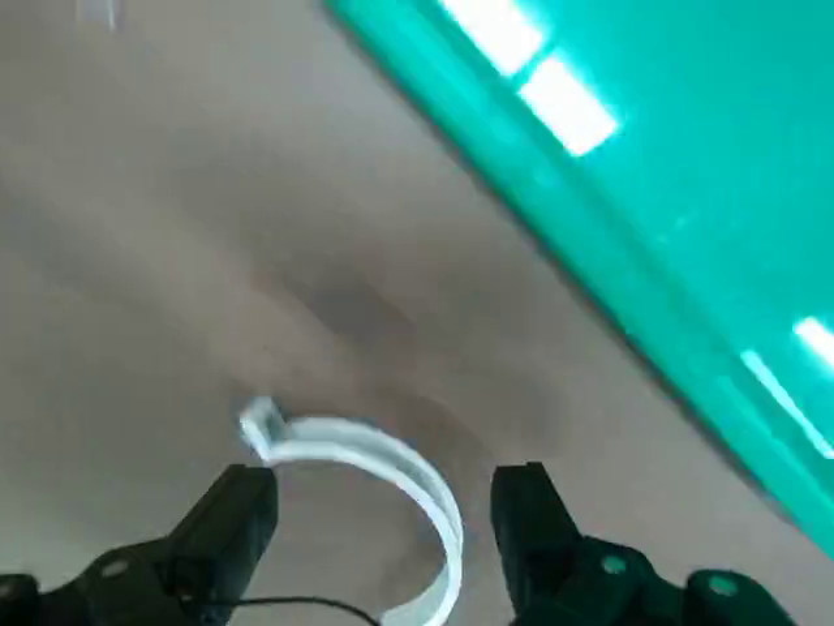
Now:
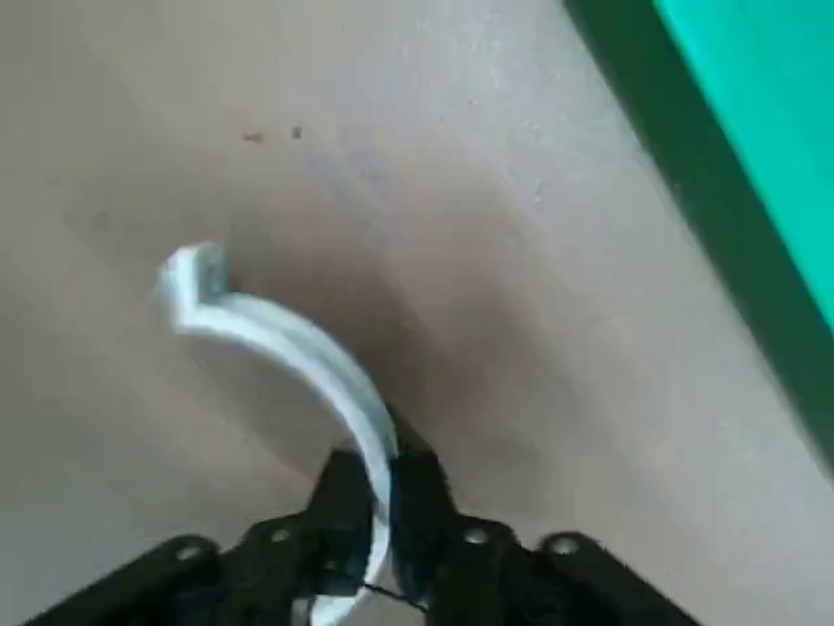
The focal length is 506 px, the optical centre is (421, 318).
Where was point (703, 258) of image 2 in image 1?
[600, 329]
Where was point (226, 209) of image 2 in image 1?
[249, 338]
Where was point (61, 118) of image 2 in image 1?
[129, 292]
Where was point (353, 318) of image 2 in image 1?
[352, 401]
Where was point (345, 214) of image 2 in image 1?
[333, 332]
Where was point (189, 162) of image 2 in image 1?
[219, 310]
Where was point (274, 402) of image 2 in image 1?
[306, 463]
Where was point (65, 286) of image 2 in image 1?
[149, 402]
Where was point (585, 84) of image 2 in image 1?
[488, 221]
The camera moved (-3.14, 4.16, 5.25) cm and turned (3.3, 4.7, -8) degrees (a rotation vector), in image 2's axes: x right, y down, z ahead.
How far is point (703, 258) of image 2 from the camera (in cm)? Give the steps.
In image 1: (600, 329)
Lens distortion: small
With the camera's turn undone = (600, 329) rotated by (-3.3, -4.7, 8) degrees = (550, 379)
Shift in x = 550 - 703 = -153 px
Pixels from centre = 550 - 421 = 129 px
Depth = (focal length * move right - pixels from centre * move ahead) / shift = (506 * (-3.14) - 129 * 5.25) / (-153) = (-1588.84 - 677.25) / (-153) = -2266.09 / (-153) = 14.8 cm
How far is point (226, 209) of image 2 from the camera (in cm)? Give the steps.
In image 1: (249, 338)
Lens distortion: small
With the camera's turn undone = (249, 338) rotated by (-3.3, -4.7, 8) degrees = (198, 340)
Shift in y = 340 - 209 = 131 px
Pixels from centre = 340 - 318 = 22 px
Depth = (focal length * move down - pixels from centre * move ahead) / shift = (506 * 4.16 - 22 * 5.25) / 131 = (2104.96 - 115.5) / 131 = 1989.46 / 131 = 15.2 cm
